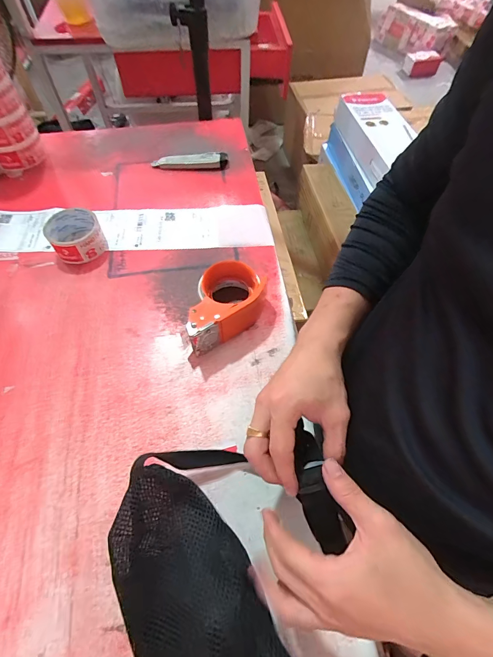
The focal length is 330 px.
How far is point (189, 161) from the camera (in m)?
0.676
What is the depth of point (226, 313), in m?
0.459
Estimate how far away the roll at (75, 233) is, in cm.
56.1
